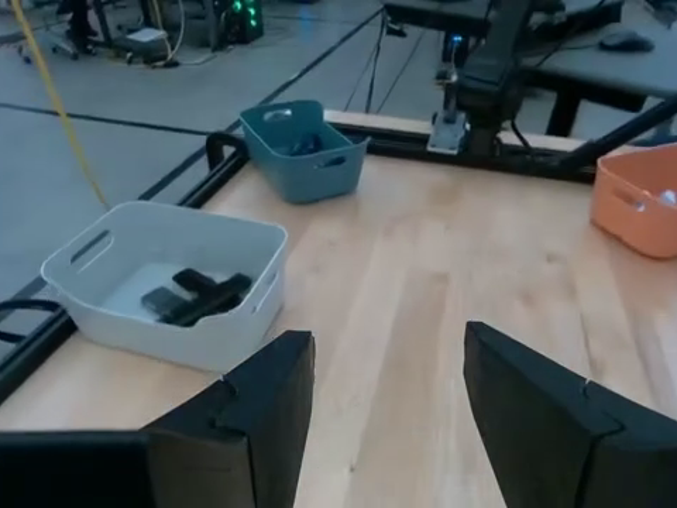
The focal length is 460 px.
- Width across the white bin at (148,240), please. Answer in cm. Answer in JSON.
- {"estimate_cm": 21.4}
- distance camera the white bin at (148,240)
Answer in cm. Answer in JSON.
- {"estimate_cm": 50.8}
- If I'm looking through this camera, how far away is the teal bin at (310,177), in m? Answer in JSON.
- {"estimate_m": 0.612}
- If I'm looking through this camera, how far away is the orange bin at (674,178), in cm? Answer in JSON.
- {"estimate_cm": 64.2}
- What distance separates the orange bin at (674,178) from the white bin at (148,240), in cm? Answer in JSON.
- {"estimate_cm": 70.6}
